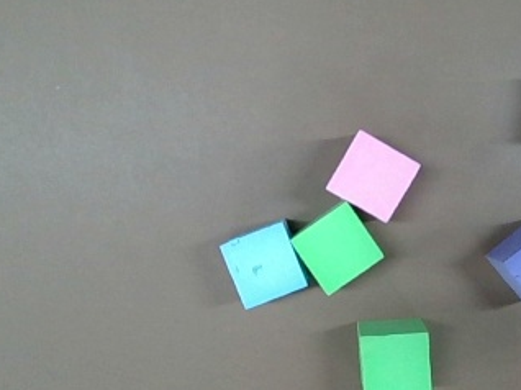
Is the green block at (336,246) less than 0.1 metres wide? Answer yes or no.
Yes.
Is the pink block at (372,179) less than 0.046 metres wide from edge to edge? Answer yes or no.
No.
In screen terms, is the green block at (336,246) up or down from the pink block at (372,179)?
Down.
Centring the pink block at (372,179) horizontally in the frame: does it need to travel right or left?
Left.
